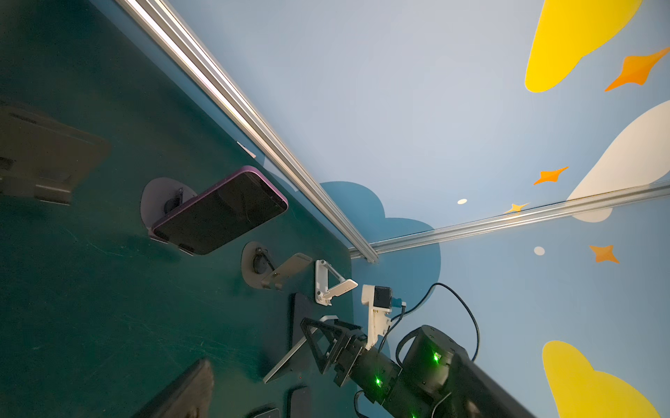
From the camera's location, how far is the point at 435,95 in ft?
1.285

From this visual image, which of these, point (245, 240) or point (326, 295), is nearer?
point (245, 240)

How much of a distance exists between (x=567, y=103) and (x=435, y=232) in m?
0.457

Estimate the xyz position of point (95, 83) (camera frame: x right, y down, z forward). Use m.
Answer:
(-0.260, -0.154, 0.260)

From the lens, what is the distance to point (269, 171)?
527 mm

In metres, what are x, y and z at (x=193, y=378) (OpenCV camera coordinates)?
(-0.044, 0.044, 0.076)

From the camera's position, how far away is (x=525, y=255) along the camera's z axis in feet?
2.320

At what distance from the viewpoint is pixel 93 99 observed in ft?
0.839

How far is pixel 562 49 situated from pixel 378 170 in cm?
32.4

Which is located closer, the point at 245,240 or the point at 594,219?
the point at 245,240

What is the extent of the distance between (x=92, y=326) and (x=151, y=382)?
0.271ft

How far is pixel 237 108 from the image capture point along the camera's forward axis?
343 millimetres

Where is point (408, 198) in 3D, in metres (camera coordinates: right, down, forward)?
(0.216, -0.084, 0.648)

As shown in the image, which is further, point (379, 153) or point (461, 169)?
point (461, 169)

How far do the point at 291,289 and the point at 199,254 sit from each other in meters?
0.243

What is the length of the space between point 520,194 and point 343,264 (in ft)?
1.794

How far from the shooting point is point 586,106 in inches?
16.34

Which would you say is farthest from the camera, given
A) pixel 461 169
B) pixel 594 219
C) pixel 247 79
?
pixel 594 219

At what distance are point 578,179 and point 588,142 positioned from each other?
145 mm

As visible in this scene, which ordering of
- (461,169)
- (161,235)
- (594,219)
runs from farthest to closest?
1. (594,219)
2. (461,169)
3. (161,235)

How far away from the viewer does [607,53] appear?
339 mm

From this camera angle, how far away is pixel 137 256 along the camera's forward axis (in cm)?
26.4

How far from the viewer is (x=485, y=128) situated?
0.451m
